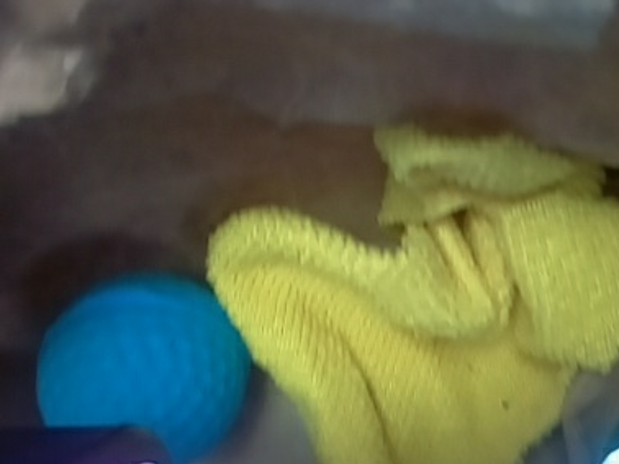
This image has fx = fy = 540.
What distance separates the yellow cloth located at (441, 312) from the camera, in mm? Around 99mm.
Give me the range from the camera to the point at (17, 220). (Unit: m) Around 0.104m.
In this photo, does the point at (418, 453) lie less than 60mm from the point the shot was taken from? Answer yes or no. No.
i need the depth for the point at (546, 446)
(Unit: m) Around 0.112m.
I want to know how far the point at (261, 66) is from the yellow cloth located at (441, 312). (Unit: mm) Around 54mm.
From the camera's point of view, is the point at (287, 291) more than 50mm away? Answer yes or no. Yes.
